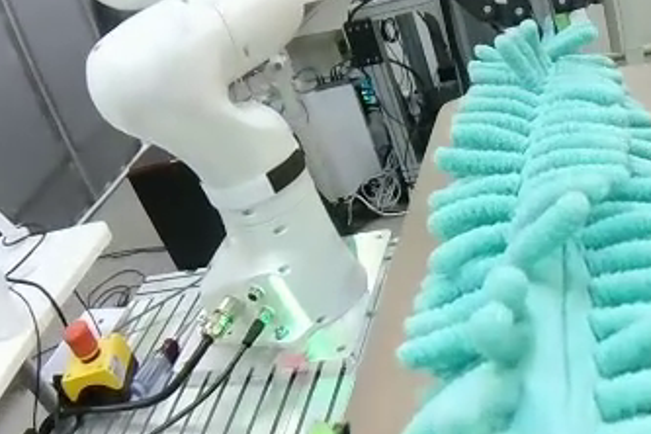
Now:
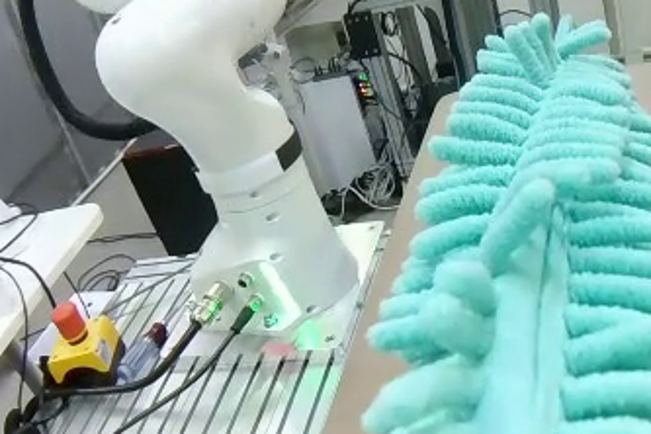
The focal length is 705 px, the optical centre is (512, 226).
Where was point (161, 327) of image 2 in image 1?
[173, 342]
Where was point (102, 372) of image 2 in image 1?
[116, 389]
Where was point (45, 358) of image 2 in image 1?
[59, 377]
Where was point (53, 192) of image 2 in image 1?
[60, 210]
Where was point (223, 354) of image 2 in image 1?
[236, 368]
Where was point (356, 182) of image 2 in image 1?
[362, 190]
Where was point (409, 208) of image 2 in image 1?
[419, 217]
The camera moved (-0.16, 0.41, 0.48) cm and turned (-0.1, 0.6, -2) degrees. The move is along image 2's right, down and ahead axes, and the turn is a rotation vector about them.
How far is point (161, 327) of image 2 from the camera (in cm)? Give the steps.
Same point in image 1: (173, 342)
Lens distortion: too large to triangulate
Depth by eye ~ 80.7 cm
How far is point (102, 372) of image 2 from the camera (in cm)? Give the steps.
Same point in image 1: (116, 389)
Lens distortion: too large to triangulate
Depth by eye ~ 73.0 cm
